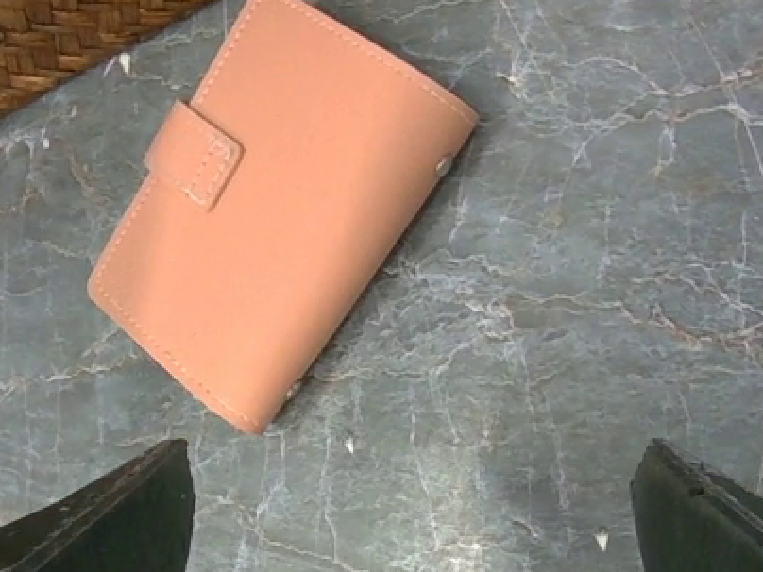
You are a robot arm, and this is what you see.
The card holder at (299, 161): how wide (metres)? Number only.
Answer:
0.104
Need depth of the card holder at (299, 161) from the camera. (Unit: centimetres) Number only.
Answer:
21.5
